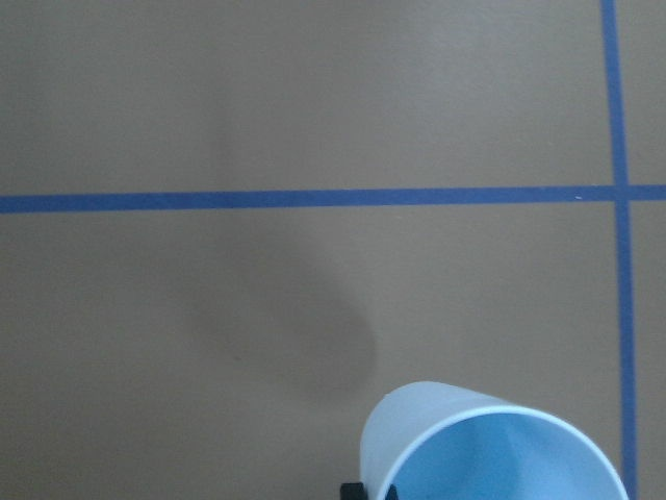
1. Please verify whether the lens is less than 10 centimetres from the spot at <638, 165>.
No.
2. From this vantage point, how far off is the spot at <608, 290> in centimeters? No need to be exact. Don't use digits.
Thirty centimetres.
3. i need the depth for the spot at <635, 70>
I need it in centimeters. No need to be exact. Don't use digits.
Thirty centimetres.
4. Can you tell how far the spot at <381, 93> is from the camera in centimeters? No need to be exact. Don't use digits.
Twenty-nine centimetres.
